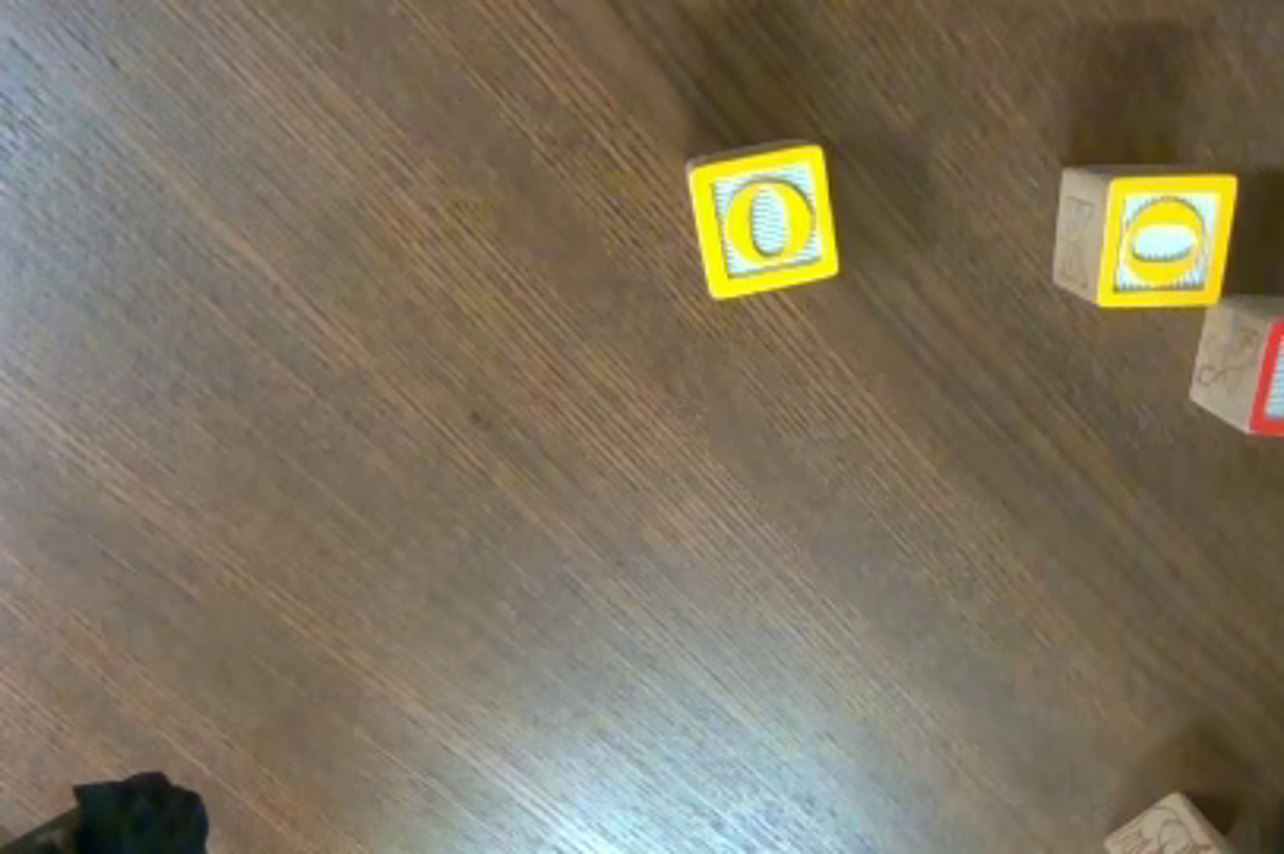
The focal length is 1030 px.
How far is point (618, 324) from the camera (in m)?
0.271
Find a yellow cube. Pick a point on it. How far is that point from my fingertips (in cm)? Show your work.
Where the fingertips would meet: pixel (698, 828), depth ≈ 9.5 cm
Yellow cube: pixel (754, 188), depth ≈ 23.0 cm
Forward = object depth - fingertip depth = 23.0 - 9.5 = 13.5 cm
Right of the fingertips ≈ 1.1 cm
Down from the fingertips ≈ -9.5 cm
Total distance = sqrt(forward^2 + right^2 + down^2) = sqrt(13.5^2 + 1.1^2 + (-9.5)^2) = 16.5 cm
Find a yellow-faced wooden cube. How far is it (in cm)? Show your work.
Position in the image: (1146, 219)
Opposite edges: (1056, 233), (1229, 246)
Size in the image = sqrt((1229 - 1056)^2 + (246 - 233)^2) = 173 px
Real size ≈ 4.0 cm
Distance from the camera = focal length * real size / size in the image = 1030 * 4.0 / 173 = 23.8 cm
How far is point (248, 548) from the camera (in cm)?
28.9
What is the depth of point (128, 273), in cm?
26.1
